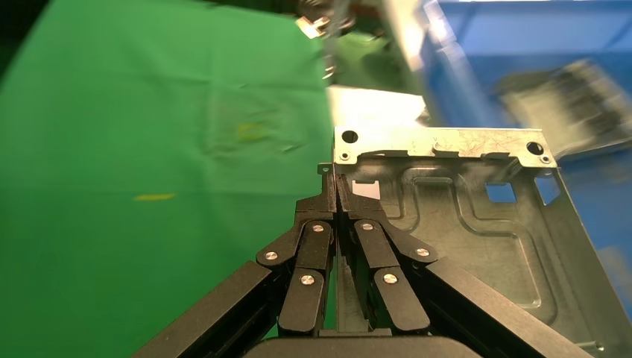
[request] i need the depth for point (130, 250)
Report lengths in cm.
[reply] about 45.0 centimetres
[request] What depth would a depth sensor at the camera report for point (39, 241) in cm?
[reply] about 42.9 centimetres
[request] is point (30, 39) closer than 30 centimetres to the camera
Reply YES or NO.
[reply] NO
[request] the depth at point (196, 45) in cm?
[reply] about 69.9 centimetres
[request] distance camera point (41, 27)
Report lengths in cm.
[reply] about 62.7 centimetres
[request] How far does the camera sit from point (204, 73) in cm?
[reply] about 66.1 centimetres
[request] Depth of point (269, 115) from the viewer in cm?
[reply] about 64.1 centimetres
